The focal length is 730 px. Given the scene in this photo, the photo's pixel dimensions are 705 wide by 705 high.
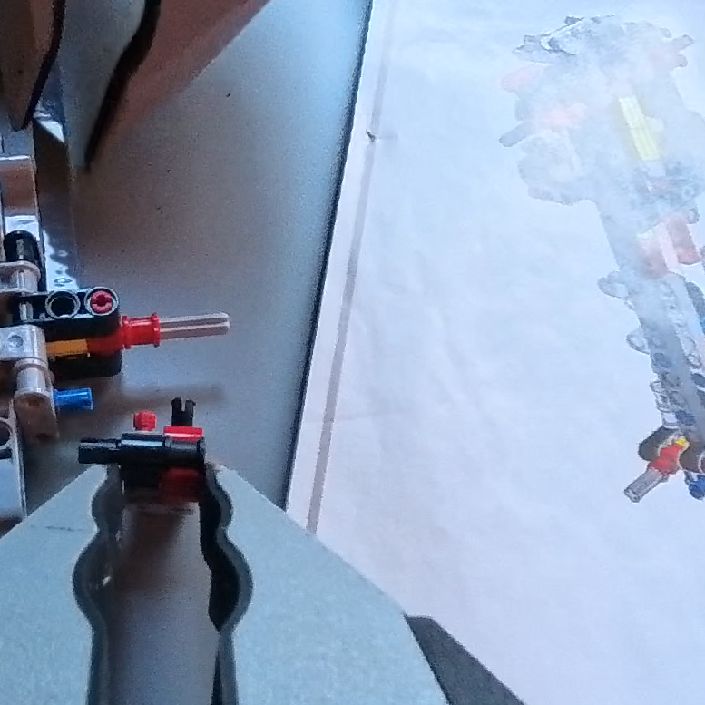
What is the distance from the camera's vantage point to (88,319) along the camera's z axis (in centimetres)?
15.1

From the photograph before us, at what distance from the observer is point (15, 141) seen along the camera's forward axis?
19.6 cm

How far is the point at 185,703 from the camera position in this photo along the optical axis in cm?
13.4

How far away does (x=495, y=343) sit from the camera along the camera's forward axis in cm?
19.9

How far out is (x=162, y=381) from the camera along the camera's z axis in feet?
0.569

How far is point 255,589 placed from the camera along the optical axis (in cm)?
9.4
